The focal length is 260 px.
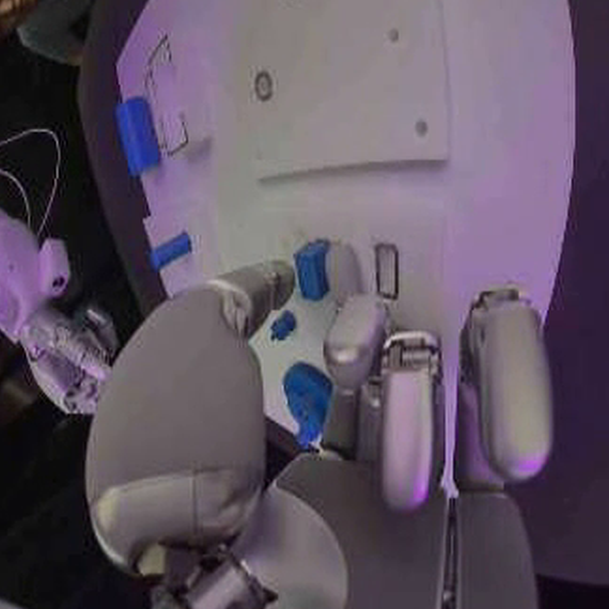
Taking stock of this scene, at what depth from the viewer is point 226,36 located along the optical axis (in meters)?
0.119

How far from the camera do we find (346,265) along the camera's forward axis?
12.8 cm

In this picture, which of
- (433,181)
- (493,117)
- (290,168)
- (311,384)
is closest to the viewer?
(493,117)

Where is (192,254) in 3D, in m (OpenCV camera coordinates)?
(-0.108, -0.039, 0.233)

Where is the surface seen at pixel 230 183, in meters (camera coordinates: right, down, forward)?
(-0.052, -0.068, 0.169)

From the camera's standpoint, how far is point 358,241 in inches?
4.98

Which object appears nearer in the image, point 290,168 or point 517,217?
point 517,217

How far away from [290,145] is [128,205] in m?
0.318

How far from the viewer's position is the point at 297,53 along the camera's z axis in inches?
3.93

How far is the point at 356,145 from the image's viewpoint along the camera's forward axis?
0.104 meters

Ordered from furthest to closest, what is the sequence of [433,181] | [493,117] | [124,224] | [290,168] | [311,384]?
[124,224], [311,384], [290,168], [433,181], [493,117]

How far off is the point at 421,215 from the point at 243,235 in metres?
0.123

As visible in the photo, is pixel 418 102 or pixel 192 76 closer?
pixel 418 102

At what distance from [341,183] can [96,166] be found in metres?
0.489

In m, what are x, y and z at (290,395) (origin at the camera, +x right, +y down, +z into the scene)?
(-0.012, 0.061, 0.211)

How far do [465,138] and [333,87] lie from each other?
5.9 centimetres

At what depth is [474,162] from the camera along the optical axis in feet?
0.274

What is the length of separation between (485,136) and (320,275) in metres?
0.092

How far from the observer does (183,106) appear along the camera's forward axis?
14.2cm

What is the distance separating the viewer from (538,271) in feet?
0.268

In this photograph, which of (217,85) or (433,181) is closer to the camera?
(433,181)

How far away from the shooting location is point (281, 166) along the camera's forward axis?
0.433ft

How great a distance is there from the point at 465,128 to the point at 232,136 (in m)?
0.135
